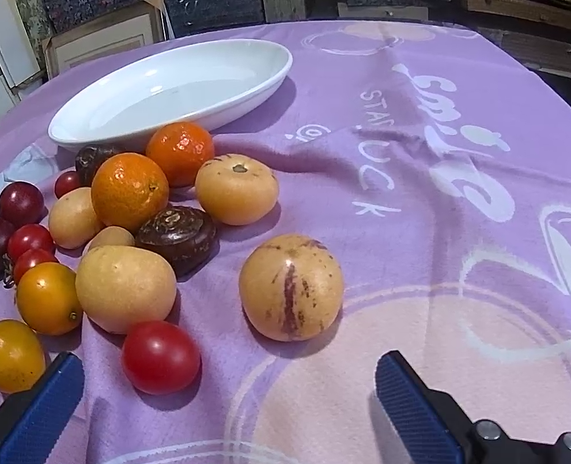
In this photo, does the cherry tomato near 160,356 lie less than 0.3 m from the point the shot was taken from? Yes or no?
yes
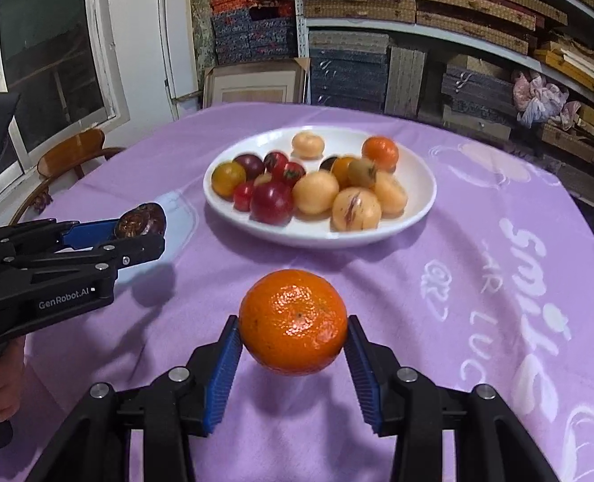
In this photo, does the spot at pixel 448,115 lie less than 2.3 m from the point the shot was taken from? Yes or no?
yes
